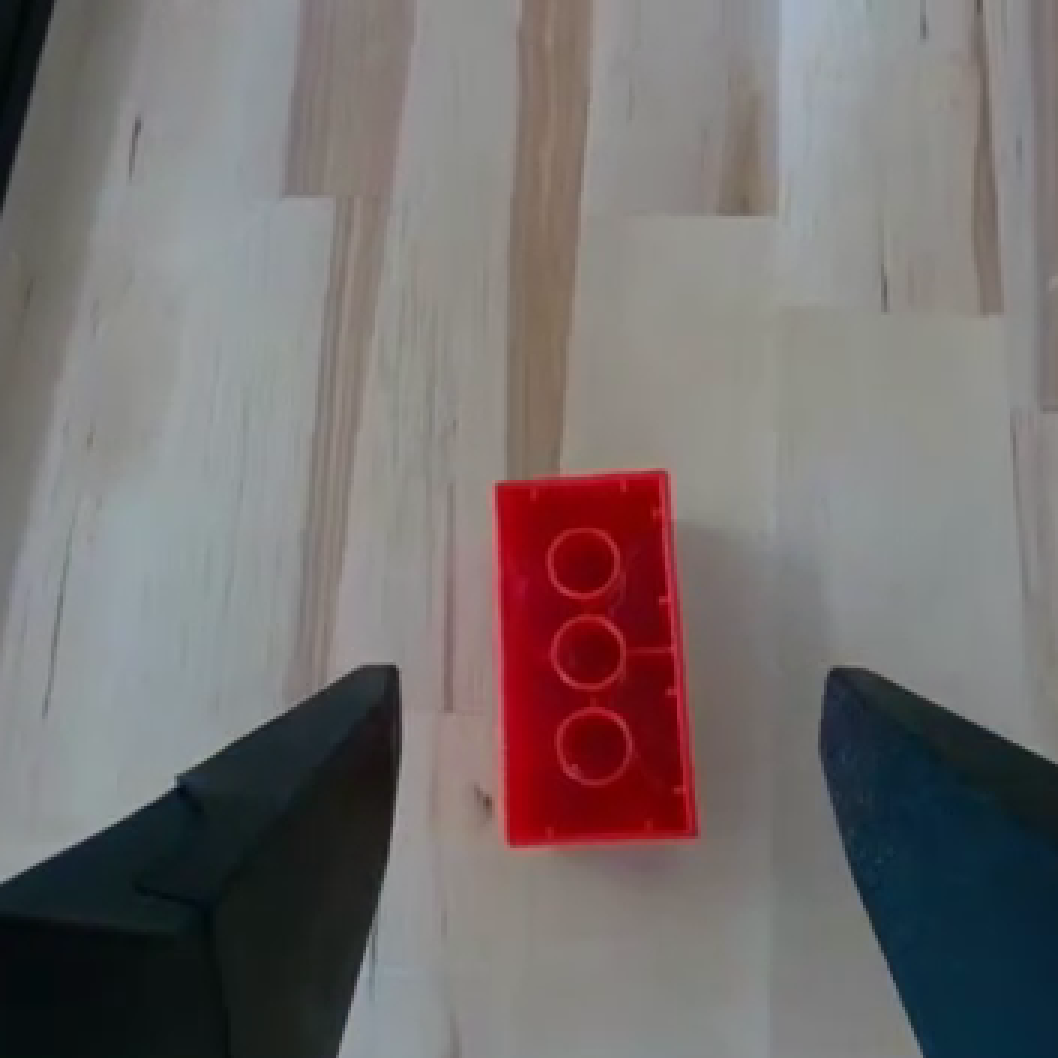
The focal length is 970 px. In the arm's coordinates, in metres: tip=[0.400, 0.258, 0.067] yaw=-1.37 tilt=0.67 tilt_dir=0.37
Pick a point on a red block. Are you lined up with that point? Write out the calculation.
Red block: pixel (594, 657)
Where the gripper would land if lowered vertically: (648, 764)
Offset right in the picture ≈ -0.009 m
Offset up in the picture ≈ 0.018 m
Picture right, in the arm's axes = (cos(yaw), sin(yaw)) = (cos(-1.37), sin(-1.37)) = (0.199, -0.980)
Picture up, in the arm's axes = (-sin(yaw), cos(yaw)) = (0.980, 0.199)
Move = offset right * picture right + offset up * picture up = -0.009 * (0.199, -0.980) + 0.018 * (0.980, 0.199) = (0.016, 0.012) m
Goal = tip + move = (0.400, 0.258) + (0.016, 0.012) = (0.416, 0.270) m
Length of the move = sqrt(0.016^2 + 0.012^2) = 0.02000 m
Lined up (within 0.02 m)? 0.02000 >= 0.02, so no
